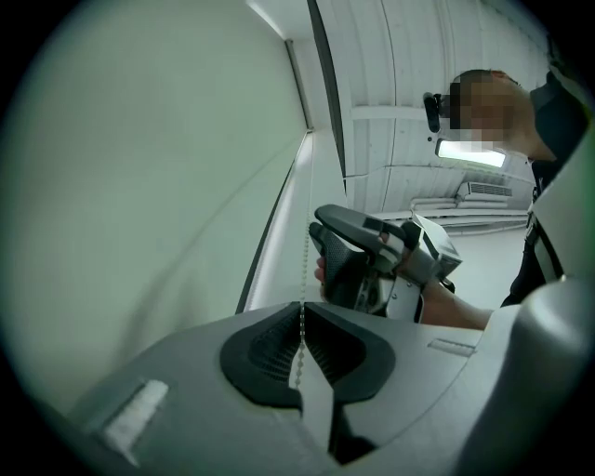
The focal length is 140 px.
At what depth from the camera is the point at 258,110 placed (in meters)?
0.309

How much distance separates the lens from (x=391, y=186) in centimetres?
156.9

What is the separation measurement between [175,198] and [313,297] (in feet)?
0.894

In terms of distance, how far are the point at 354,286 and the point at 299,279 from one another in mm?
148

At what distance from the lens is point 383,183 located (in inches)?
61.96

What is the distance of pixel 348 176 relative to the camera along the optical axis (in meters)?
1.415

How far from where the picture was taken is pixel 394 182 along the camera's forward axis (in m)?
1.522

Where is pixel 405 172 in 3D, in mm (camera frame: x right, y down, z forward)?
(1324, -769, 1378)

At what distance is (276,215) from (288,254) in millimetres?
156

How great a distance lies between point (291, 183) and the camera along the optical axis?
1.759 ft

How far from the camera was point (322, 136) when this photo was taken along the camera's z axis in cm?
86.5

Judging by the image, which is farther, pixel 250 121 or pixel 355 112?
pixel 355 112

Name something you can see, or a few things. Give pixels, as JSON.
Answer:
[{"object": "chain", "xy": [306, 231]}]

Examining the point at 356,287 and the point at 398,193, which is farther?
the point at 398,193

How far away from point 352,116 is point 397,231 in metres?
1.353

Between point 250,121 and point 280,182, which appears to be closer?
point 250,121

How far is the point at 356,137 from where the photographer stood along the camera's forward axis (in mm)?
1226

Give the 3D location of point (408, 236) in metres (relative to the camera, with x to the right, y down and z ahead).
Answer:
(0.127, 0.001, 0.136)
